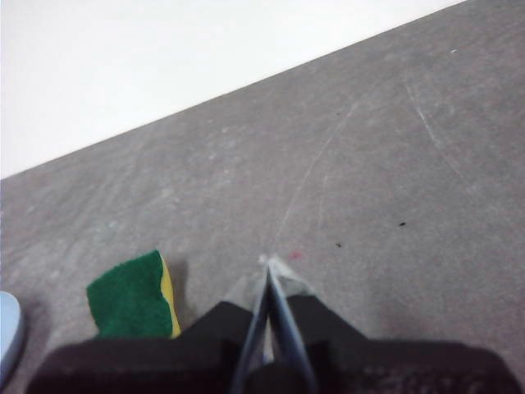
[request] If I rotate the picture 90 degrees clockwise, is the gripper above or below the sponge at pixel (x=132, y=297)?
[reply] Below.
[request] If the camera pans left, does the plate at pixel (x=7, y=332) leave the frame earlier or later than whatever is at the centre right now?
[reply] Later.
